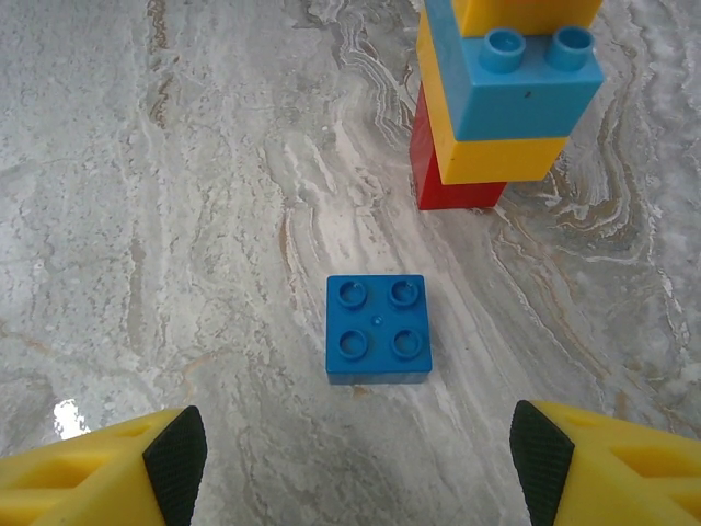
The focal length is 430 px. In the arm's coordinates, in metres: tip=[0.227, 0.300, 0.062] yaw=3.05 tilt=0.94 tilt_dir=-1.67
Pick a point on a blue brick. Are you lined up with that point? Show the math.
Blue brick: at (378, 342)
Where the gripper would land if lowered vertically: (355, 447)
Error right in the picture ≈ 0.007 m
Error up in the picture ≈ 0.027 m
Picture right, in the arm's axes = (cos(yaw), sin(yaw)) = (cos(3.05), sin(3.05)) = (-0.996, 0.091)
Picture up, in the arm's axes = (-sin(yaw), cos(yaw)) = (-0.091, -0.996)
Move = error right * picture right + error up * picture up = 0.007 * (-0.996, 0.091) + 0.027 * (-0.091, -0.996) = (-0.009, -0.026) m
New position = tip + move = (0.227, 0.300) + (-0.009, -0.026) = (0.218, 0.274) m
Length of the move = sqrt((-0.009)^2 + (-0.026)^2) = 0.028 m
Lined up (within 0.02 m)? 0.028 >= 0.02, so no
